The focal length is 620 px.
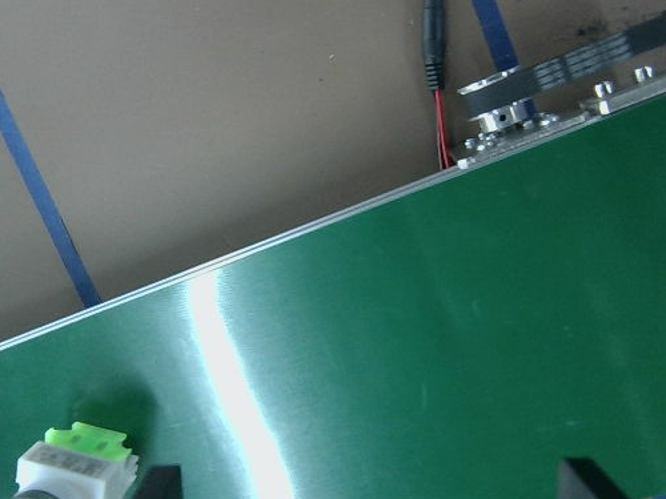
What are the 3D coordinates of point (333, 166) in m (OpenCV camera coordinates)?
(0.000, -0.041, 0.303)

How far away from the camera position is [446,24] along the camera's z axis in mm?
283

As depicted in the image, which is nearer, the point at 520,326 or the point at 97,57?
the point at 520,326

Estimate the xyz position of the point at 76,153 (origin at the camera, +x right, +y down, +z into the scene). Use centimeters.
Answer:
(-13.2, -4.9, 31.5)

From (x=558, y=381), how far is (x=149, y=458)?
17.5 centimetres

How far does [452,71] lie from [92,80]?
0.177 meters

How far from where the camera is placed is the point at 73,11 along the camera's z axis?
0.300m

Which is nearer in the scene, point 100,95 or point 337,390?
point 337,390

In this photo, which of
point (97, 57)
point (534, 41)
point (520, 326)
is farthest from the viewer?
point (97, 57)

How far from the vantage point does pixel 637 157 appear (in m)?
0.222

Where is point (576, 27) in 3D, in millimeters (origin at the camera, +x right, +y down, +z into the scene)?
(110, -100, 279)

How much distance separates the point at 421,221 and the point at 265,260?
6.3 cm

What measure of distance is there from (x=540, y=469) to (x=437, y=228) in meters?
0.106

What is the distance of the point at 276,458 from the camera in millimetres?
262

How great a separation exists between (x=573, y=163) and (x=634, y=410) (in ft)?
0.326

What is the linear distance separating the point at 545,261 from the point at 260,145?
14.7 centimetres

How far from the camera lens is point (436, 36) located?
0.278 metres

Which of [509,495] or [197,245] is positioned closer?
[509,495]

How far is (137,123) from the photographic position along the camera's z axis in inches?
12.13

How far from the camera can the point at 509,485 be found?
0.251m

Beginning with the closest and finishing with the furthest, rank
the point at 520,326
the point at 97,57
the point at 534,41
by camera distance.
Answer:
the point at 520,326 < the point at 534,41 < the point at 97,57

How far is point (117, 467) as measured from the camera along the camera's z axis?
257 millimetres

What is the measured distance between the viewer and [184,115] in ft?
1.000
